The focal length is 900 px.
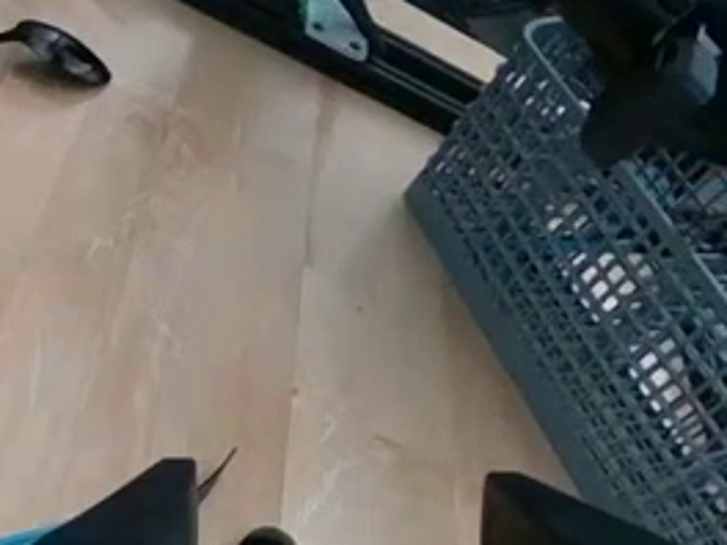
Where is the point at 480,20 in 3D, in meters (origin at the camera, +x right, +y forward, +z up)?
(0.288, 2.385, 0.639)

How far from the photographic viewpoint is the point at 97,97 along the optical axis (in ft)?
1.652

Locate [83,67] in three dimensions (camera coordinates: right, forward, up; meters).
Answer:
(-0.158, 0.498, 0.116)

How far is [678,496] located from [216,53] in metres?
0.392

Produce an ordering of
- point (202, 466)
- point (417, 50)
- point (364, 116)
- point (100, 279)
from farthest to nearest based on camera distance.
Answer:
point (417, 50) → point (364, 116) → point (100, 279) → point (202, 466)

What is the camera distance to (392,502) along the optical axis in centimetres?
42.1

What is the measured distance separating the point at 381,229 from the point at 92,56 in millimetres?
201

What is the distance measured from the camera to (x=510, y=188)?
0.537 meters

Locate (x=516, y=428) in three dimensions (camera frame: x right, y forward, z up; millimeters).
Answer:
(84, 508, -88)

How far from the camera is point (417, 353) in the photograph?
0.503m

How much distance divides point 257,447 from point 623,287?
214 millimetres

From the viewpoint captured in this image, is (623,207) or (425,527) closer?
(425,527)

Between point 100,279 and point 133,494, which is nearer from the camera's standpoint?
point 133,494

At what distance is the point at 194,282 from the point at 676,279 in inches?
9.40

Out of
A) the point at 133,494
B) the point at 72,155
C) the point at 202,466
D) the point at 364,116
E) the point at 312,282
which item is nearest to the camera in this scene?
the point at 133,494

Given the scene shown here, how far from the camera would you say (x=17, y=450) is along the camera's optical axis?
1.085 feet

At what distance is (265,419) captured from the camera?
1.352 ft

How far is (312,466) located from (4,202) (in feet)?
0.632

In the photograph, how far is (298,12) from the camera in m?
0.642

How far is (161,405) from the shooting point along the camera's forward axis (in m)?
0.384

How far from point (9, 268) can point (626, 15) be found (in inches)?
11.64

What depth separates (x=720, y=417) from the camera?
0.443 meters

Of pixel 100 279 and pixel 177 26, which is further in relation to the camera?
pixel 177 26
